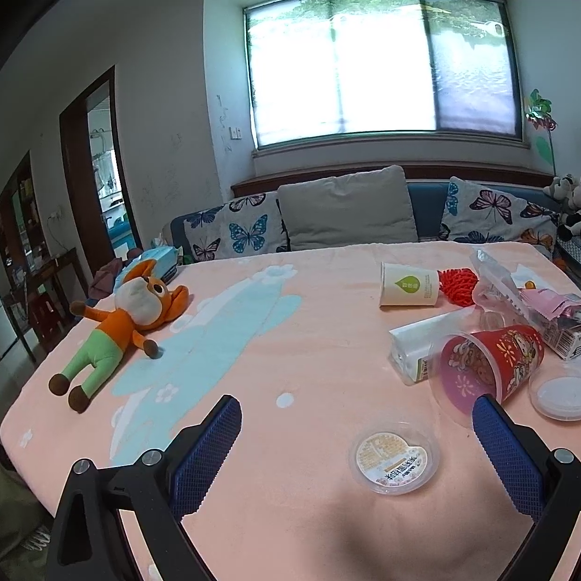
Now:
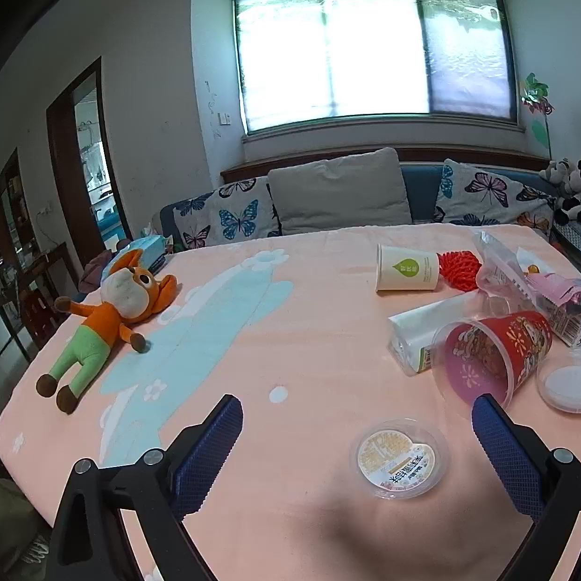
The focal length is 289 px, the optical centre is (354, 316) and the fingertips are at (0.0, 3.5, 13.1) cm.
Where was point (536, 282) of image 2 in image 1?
[529, 298]
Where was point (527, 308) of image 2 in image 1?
[521, 322]
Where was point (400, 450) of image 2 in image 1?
[396, 451]
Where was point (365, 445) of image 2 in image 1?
[363, 446]
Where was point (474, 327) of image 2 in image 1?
[467, 340]
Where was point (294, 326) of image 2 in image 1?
[301, 338]
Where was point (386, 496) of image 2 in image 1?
[381, 491]
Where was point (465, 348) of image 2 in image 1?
[461, 359]
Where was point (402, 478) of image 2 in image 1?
[396, 475]
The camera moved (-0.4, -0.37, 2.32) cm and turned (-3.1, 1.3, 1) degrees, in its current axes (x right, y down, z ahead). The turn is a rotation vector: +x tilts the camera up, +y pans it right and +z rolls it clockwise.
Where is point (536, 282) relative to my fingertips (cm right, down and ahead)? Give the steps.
Same point in image 1: (529, 298)
Lens distortion: too large to triangulate
Estimated depth ≈ 27.0 cm
Right of the camera ≈ 20.0 cm
Down from the camera ≈ -3.7 cm
From the fingertips = (right, down, depth) - fingertips = (20.0, -3.7, 27.0) - (0.0, 3.5, 13.1) = (20.0, -7.2, 13.9) cm
Would closing now pinch that exact spot? no
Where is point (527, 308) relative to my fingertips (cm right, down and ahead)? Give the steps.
Same point in image 1: (521, 322)
Lens distortion: too large to triangulate
Estimated depth ≈ 25.9 cm
Right of the camera ≈ 17.9 cm
Down from the camera ≈ -0.8 cm
From the fingertips = (right, down, depth) - fingertips = (17.9, -0.8, 25.9) - (0.0, 3.5, 13.1) = (17.9, -4.3, 12.8) cm
Would closing now pinch that exact spot? no
